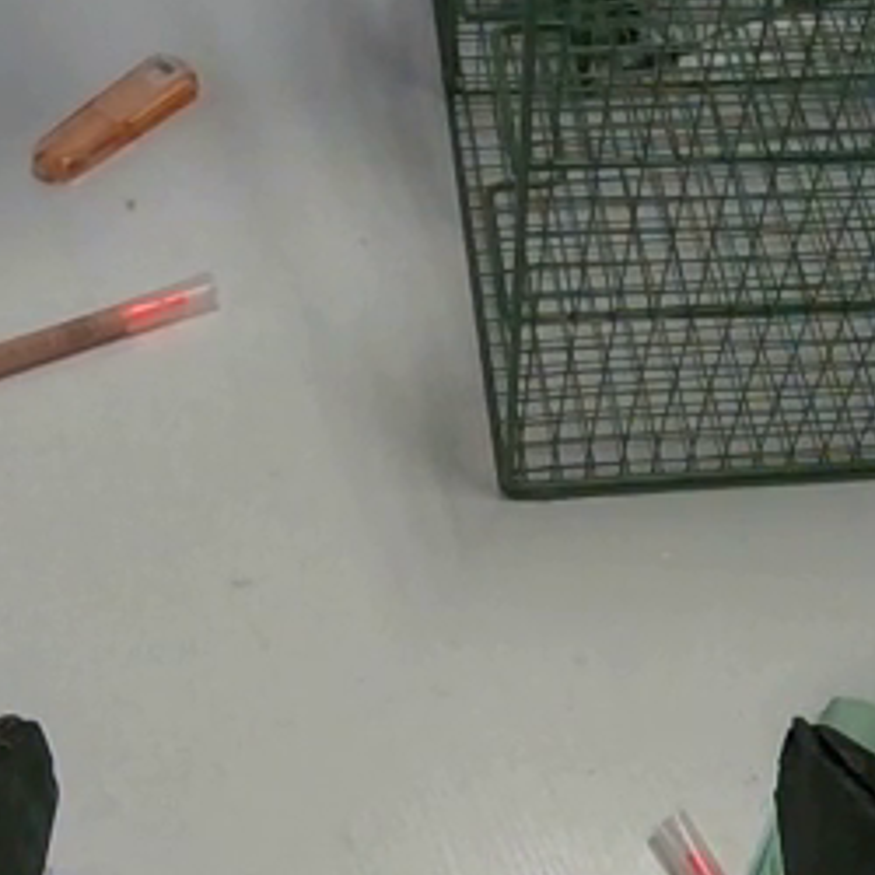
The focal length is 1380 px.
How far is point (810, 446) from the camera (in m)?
0.527
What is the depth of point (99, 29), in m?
0.644
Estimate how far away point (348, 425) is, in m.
0.527
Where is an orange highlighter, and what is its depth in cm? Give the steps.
Pixel: (155, 92)
Edge pixels: (32, 171), (190, 67)
Span in the image = sqrt((190 - 32)^2 + (171 - 67)^2) = 189 px
Actual span ≈ 8.7 cm
Depth = focal length * actual span / span in the image = 1380 * 8.7 / 189 = 63.5 cm
